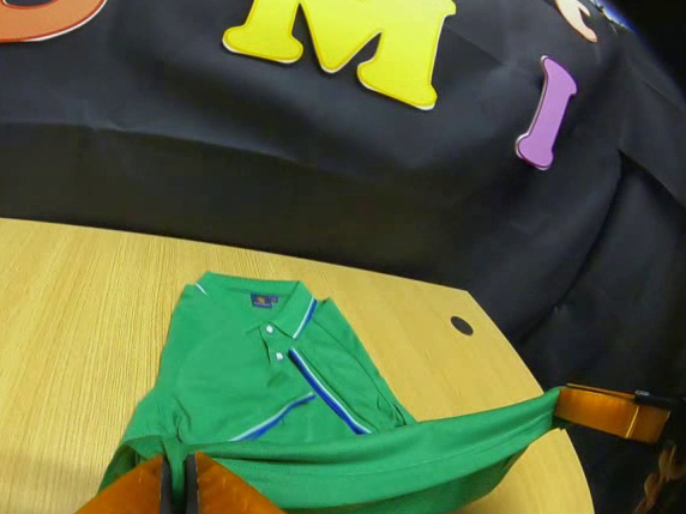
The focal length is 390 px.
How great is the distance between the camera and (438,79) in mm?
557

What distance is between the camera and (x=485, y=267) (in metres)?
0.818

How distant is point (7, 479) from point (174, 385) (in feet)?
0.557

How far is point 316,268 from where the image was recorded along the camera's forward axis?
0.618m

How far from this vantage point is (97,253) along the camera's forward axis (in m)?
0.424

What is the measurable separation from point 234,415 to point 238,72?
46.7cm

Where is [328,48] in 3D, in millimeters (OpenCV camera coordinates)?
(15, -334, 480)

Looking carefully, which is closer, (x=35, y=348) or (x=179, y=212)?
(x=35, y=348)

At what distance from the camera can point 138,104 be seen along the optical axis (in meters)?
0.422

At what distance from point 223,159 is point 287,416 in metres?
0.389

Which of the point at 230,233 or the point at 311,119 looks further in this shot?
the point at 230,233

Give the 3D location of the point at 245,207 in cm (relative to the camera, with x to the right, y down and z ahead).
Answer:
(-14.3, -8.5, 56.4)

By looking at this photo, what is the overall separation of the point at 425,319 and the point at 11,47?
765 millimetres

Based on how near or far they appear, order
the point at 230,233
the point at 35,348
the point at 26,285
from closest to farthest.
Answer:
the point at 35,348
the point at 26,285
the point at 230,233

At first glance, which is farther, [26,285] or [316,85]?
[316,85]

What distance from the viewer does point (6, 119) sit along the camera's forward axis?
0.345 metres

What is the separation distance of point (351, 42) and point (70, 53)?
15.17 inches

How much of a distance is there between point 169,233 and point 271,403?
14.25 inches

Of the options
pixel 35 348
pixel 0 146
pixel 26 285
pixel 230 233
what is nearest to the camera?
pixel 35 348

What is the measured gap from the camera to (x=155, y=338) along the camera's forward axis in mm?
340

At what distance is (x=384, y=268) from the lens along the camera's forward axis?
2.393 feet

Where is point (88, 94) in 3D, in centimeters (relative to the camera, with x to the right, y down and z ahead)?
(-30.0, -26.5, 38.6)

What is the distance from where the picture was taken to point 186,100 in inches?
17.50
